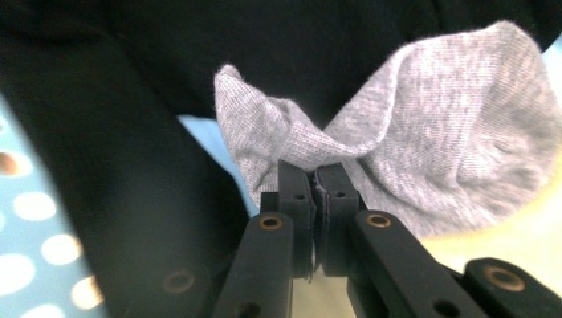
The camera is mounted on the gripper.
Ranking point [24, 137] and point [279, 56] by distance from the camera, which comes out farther? Answer in JSON. -> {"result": "point [279, 56]"}
For point [347, 158] and point [191, 203], which is farther from the camera? Answer in JSON. -> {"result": "point [191, 203]"}
Camera-to-point [171, 236] range (cm)? Answer in JSON. -> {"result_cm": 10.4}
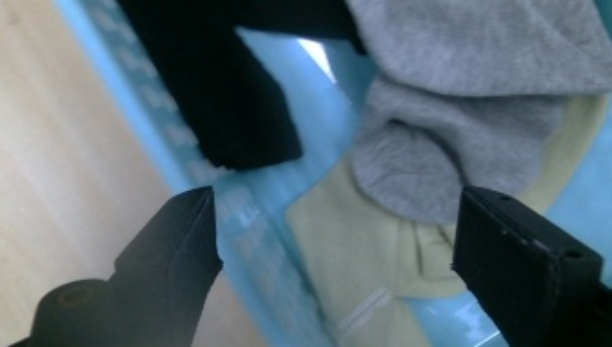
Ranking point [126, 88] and point [414, 149] by distance from the camera, which comes out farther? Answer in JSON. -> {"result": "point [414, 149]"}
For point [209, 84] and point [48, 166], which is farther from the camera? Answer in JSON. -> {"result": "point [48, 166]"}
Camera-to-point [445, 17] range (cm)? Answer in JSON. -> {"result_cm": 16.6}
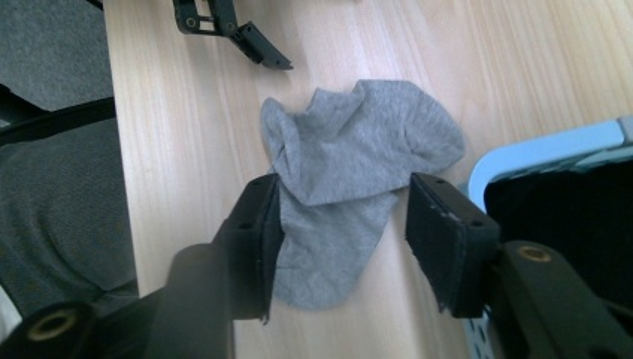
Ranking point [587, 75] and point [38, 181] by distance from the camera, which comes out farther? Answer in JSON. -> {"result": "point [38, 181]"}
For point [545, 39] and point [493, 277], which is farther from the camera? Answer in JSON. -> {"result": "point [545, 39]"}
Camera-to-point [397, 259] range (cm)? Answer in JSON. -> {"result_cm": 21.2}
